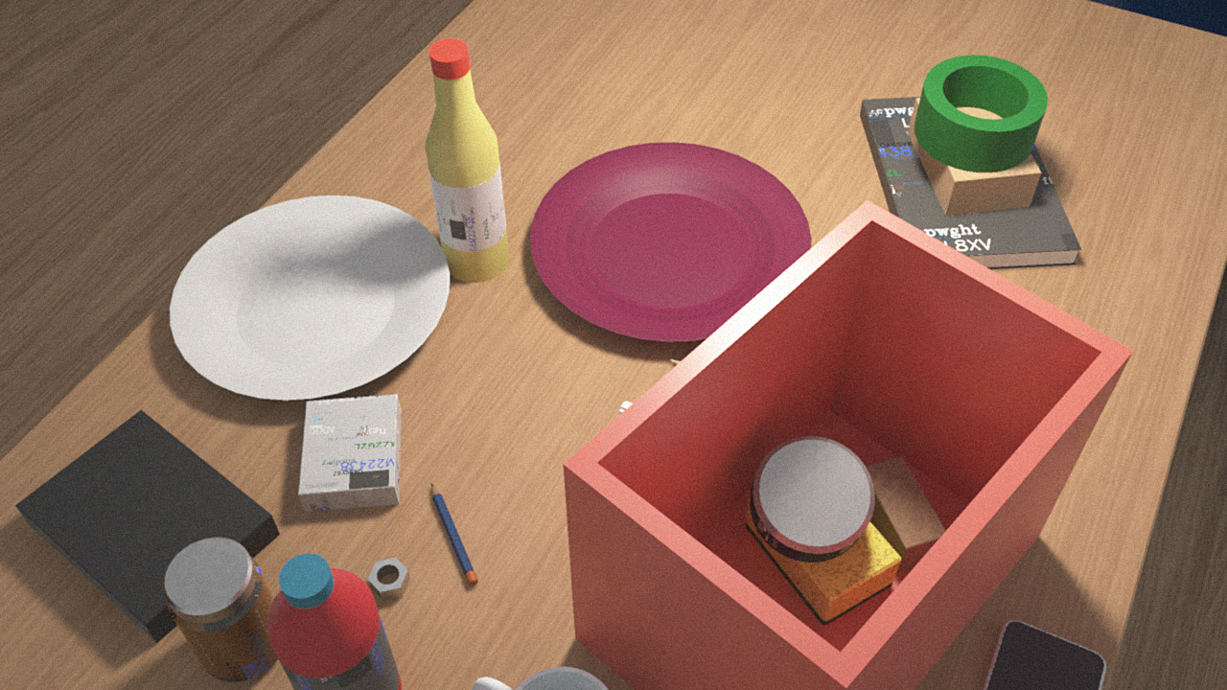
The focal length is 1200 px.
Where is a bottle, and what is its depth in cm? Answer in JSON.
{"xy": [329, 630], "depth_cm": 71.9}
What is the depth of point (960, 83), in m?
1.11
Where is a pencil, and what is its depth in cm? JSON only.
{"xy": [454, 538], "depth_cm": 90.4}
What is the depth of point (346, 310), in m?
1.06
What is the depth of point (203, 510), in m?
0.90
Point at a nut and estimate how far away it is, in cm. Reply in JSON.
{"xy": [386, 569], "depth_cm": 88.8}
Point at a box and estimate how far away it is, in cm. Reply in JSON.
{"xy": [903, 512], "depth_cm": 87.9}
